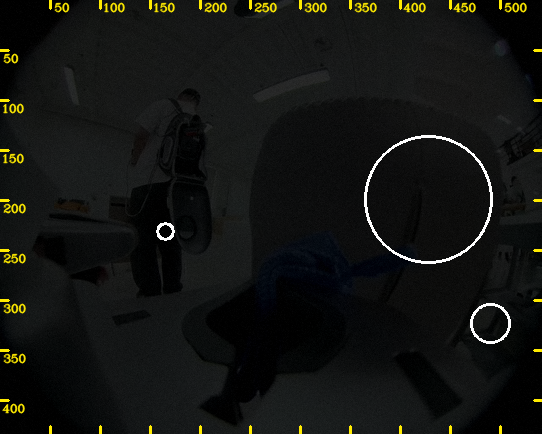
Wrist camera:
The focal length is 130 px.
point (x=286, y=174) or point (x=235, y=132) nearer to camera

Point (x=286, y=174).

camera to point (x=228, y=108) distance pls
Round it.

2.2 m.

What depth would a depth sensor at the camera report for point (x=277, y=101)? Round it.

2.0 m.

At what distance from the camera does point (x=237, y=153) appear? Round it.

4.2 m.

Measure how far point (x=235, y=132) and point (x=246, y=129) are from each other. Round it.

0.3 m.

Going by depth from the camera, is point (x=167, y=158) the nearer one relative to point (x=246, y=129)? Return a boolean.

True

